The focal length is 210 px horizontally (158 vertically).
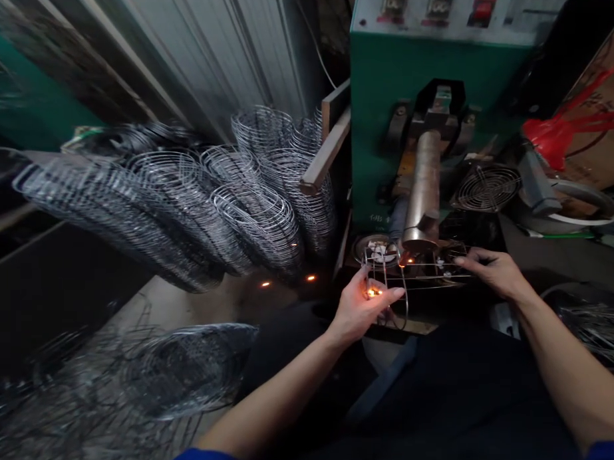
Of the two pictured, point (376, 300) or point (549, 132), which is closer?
point (376, 300)

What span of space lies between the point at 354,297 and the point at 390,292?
5.4 centimetres

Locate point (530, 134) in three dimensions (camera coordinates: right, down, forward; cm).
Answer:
(47.8, -27.9, 33.8)

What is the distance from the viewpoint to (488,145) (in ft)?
1.198

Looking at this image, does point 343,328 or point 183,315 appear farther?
point 183,315

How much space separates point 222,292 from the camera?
112.4 centimetres

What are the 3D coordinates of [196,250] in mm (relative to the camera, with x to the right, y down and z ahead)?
(-417, 110, 1000)

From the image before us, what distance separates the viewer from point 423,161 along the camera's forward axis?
0.280 m

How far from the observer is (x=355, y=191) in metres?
0.668

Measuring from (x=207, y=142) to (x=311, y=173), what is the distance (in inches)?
53.39

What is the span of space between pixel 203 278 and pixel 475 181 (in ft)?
3.878

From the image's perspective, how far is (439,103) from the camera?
0.948ft

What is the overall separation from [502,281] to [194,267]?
1099 mm

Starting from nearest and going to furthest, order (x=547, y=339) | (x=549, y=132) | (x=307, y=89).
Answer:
(x=547, y=339)
(x=549, y=132)
(x=307, y=89)

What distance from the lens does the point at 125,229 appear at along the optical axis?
75.1 centimetres

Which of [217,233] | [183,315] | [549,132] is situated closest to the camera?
[549,132]

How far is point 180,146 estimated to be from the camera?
1.347 metres

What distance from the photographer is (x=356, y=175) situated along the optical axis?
60.2 centimetres

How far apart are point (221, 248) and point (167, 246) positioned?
6.48 inches

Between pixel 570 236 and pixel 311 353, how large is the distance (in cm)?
103.3

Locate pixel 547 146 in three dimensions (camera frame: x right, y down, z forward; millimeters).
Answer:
(518, -245, 330)

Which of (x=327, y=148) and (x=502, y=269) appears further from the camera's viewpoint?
(x=327, y=148)

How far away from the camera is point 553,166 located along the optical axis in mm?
338
